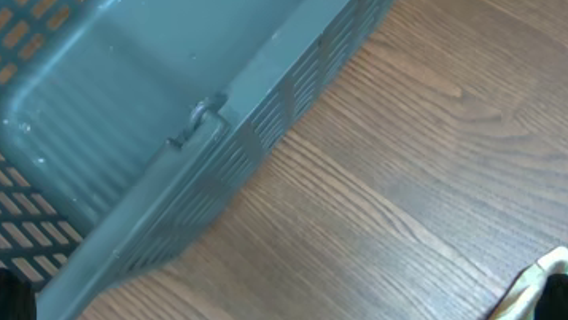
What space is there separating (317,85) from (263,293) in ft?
0.61

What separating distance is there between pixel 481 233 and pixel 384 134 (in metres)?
0.12

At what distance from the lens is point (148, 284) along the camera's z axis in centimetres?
46.7

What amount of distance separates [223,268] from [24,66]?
0.26m

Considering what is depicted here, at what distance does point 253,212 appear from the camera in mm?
470

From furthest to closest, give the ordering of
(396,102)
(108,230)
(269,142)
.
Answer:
(396,102)
(269,142)
(108,230)

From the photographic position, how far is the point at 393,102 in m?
0.48

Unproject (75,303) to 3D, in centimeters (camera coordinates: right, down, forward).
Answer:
(-7.4, 5.1, 18.6)

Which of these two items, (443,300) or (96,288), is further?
(443,300)

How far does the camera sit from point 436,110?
1.548 feet

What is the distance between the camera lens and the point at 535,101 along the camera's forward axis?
466mm

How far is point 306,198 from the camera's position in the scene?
1.535 feet

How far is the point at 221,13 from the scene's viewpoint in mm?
491

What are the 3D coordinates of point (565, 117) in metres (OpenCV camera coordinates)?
(0.250, -0.039, 0.461)

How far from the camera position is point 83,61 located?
1.607ft

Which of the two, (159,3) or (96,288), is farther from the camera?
(159,3)

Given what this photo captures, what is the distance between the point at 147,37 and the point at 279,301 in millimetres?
274

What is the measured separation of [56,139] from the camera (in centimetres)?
47.9

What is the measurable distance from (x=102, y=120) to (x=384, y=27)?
0.924 ft

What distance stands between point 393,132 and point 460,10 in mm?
139

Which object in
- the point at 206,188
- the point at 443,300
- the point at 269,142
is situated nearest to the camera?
the point at 206,188

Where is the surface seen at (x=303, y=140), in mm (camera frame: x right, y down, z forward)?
(17, -18, 478)

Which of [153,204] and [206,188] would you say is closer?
[153,204]
